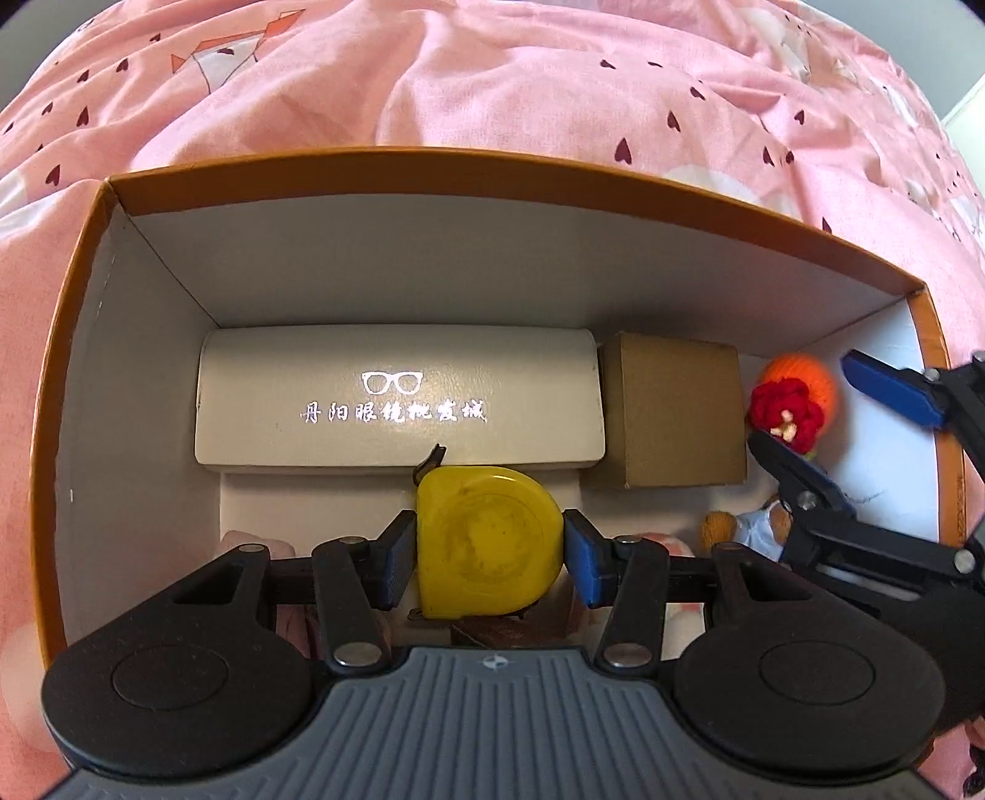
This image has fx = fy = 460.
Question: check: width of the yellow disc < 20 millimetres? Yes or no?
Answer: no

Question: Which lies at a shorter distance from the camera: the yellow disc or the pink bedspread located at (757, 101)? Reply in plain English.
Answer: It looks like the yellow disc is nearer.

